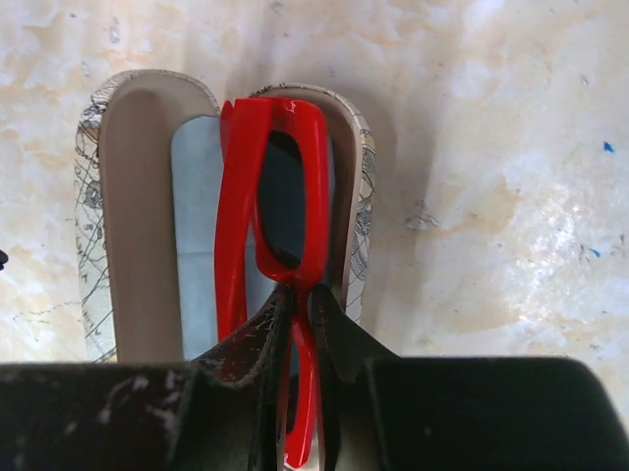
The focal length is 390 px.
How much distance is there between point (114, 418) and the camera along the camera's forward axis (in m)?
0.031

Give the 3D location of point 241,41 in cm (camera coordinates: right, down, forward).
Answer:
(-2.9, -7.8, 15.0)

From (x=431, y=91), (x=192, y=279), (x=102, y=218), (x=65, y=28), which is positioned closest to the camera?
(x=102, y=218)

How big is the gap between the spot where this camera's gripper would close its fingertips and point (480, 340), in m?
0.071

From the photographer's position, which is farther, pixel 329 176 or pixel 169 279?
pixel 169 279

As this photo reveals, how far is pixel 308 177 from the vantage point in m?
0.121

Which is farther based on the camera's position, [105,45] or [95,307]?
[105,45]

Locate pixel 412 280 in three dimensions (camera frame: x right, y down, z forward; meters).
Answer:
(0.039, 0.016, 0.152)

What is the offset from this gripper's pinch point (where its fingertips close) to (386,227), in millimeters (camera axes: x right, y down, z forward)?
(32, -25, 1)

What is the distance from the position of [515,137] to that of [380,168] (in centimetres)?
4.6

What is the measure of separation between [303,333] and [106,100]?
0.304 feet

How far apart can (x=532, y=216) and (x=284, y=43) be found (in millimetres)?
109

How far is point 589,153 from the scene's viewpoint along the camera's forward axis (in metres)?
0.121

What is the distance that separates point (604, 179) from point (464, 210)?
0.043 meters

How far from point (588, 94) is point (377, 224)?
0.079 m

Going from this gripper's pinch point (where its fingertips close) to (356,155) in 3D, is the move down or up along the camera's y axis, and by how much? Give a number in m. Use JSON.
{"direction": "up", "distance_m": 0.046}

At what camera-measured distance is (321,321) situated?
105mm

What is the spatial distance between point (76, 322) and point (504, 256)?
0.236m

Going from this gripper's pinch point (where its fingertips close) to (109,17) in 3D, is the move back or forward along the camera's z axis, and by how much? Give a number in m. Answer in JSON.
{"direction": "forward", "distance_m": 0.018}

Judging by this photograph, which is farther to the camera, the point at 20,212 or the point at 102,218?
the point at 20,212

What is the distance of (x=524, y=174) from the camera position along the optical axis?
0.423ft

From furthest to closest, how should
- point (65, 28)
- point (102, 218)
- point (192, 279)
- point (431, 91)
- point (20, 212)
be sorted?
point (20, 212) > point (65, 28) > point (192, 279) > point (431, 91) > point (102, 218)

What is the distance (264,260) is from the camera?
0.455 ft

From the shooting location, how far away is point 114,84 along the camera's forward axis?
0.106 meters

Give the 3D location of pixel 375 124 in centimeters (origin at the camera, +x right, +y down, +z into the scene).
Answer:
(2.3, -4.2, 14.1)

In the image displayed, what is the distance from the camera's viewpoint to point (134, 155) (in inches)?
4.67

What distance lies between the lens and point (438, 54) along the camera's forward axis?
0.421ft
